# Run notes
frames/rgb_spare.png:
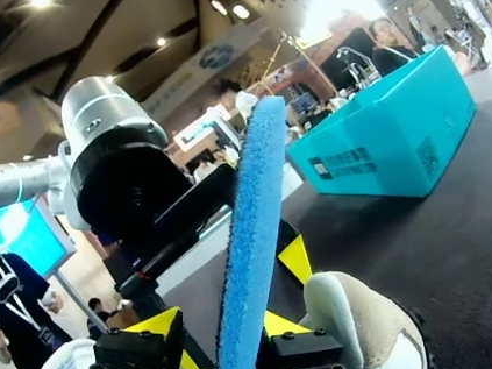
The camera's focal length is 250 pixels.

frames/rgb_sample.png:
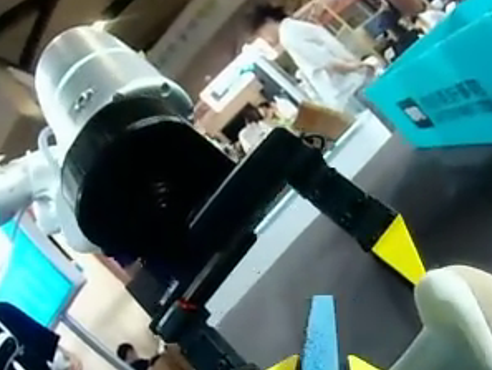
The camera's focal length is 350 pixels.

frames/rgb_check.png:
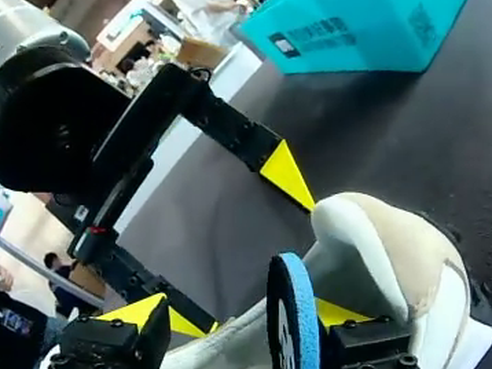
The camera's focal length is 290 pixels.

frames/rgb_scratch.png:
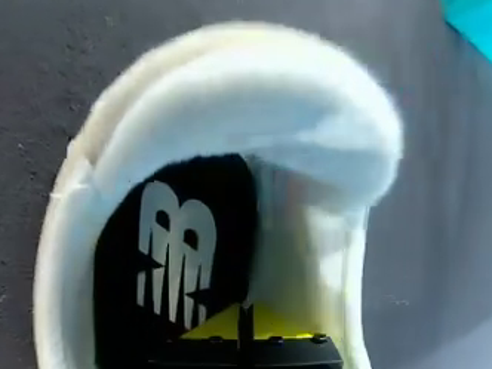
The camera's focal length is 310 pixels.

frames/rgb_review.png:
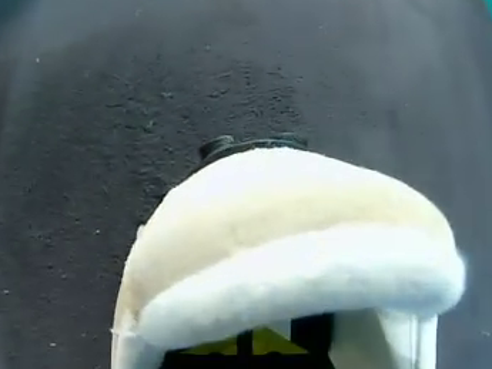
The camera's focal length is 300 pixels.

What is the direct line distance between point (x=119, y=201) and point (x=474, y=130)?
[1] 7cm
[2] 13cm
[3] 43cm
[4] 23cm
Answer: 4
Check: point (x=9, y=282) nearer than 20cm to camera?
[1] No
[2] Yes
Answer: 2
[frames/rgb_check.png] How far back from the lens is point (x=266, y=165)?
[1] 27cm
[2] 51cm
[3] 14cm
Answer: 3
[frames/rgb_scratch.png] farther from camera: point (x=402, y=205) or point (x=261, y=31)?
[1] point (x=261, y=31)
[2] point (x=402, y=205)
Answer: 2
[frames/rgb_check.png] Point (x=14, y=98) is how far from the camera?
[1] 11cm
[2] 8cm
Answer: 2
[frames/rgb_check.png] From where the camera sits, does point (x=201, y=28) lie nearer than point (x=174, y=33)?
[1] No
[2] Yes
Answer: 2
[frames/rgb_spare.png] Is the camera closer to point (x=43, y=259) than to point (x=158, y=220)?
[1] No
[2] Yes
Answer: 1
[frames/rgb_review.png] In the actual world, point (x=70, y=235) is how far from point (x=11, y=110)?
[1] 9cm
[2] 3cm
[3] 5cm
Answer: 1
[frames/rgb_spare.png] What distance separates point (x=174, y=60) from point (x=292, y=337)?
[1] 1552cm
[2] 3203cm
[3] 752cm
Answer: 3
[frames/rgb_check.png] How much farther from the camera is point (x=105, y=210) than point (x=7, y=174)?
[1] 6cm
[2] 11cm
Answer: 1
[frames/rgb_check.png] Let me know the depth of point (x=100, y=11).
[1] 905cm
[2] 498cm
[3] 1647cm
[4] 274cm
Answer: 2
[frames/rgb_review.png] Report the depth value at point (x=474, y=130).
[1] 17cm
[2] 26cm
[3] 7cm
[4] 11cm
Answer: 1
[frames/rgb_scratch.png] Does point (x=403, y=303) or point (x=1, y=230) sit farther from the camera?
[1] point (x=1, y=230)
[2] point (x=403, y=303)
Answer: 2
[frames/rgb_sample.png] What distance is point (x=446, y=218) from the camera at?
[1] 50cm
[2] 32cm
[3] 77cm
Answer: 2
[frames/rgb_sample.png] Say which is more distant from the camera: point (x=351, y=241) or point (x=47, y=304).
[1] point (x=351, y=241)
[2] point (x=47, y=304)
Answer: 2
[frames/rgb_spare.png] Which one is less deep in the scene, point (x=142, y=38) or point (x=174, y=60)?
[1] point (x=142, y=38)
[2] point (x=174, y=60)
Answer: 1
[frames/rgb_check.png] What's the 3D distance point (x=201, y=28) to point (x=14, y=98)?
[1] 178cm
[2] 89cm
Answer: 1
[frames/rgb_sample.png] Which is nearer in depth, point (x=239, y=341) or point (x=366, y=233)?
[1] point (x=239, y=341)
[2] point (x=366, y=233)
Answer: 2
